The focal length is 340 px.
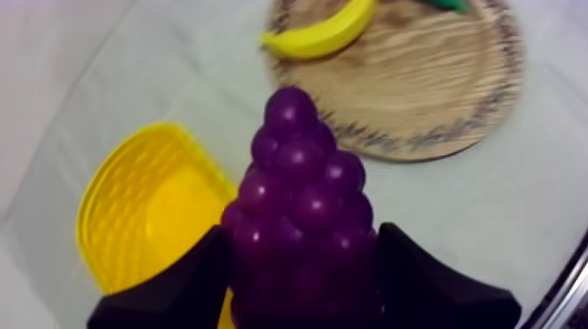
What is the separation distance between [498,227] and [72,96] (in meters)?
0.68

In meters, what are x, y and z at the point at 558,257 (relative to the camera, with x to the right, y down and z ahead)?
(0.317, 0.109, 0.302)

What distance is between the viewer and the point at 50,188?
1.584 ft

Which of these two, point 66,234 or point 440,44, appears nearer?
point 440,44

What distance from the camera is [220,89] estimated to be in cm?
42.8

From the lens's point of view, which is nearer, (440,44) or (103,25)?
(440,44)

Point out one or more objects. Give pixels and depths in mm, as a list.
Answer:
- yellow basket [140, 211]: 413 mm

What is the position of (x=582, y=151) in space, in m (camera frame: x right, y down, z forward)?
(0.362, -0.019, 0.309)

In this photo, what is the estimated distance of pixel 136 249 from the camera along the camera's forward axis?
0.39 m

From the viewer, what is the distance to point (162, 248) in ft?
1.35

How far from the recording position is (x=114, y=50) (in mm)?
486

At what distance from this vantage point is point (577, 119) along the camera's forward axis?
1.033 ft

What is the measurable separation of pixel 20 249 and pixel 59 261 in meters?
0.14

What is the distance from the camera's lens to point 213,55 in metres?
0.44

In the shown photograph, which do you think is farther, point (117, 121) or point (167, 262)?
point (117, 121)

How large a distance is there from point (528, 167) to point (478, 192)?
0.07m

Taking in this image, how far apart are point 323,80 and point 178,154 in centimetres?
19.3

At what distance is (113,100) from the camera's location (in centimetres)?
47.0
